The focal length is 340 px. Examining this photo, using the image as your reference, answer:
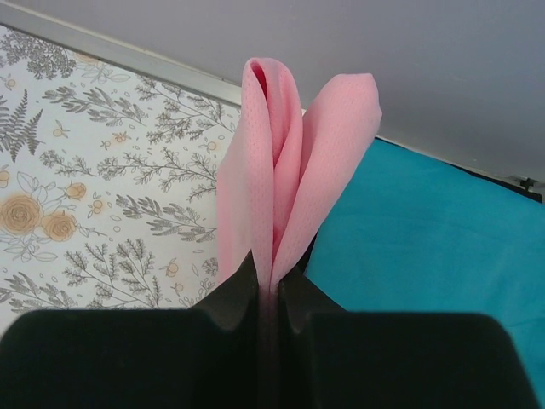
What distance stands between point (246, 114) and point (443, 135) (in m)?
0.32

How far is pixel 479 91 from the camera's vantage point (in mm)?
277

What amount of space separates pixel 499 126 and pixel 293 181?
30.2 centimetres

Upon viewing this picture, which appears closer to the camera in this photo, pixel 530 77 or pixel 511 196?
pixel 530 77

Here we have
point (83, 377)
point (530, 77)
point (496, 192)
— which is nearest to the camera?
point (83, 377)

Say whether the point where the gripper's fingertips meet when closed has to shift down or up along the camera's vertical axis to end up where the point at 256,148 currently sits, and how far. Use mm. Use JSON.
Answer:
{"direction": "up", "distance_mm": 37}

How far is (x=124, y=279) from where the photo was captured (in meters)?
0.33

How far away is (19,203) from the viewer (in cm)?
33.1

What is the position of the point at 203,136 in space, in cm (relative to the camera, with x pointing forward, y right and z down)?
(35.7, -7.5, -7.6)

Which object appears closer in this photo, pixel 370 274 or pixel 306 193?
pixel 306 193

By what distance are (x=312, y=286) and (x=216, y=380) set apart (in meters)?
0.06

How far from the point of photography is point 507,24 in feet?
0.69

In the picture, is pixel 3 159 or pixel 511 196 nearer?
pixel 511 196

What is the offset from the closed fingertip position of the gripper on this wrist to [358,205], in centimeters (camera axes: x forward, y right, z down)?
(12.5, 7.2, -2.1)

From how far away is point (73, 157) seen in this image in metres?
0.34

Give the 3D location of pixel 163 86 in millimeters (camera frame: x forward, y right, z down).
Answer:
(361, -118, -132)

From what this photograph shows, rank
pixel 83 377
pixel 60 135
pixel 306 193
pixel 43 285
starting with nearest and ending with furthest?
pixel 83 377
pixel 306 193
pixel 43 285
pixel 60 135

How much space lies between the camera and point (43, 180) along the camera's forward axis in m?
0.34

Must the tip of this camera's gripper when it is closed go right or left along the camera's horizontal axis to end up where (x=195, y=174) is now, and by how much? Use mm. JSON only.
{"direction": "left", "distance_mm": 80}

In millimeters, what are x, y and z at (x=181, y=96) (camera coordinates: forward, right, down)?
(361, -99, -121)

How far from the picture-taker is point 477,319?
0.03 m

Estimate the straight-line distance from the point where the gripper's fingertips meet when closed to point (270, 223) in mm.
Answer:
50

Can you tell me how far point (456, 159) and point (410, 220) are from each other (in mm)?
173

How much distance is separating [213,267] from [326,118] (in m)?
0.26

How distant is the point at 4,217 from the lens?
1.074 feet

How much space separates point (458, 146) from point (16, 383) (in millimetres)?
416

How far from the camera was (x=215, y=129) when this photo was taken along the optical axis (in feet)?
1.18
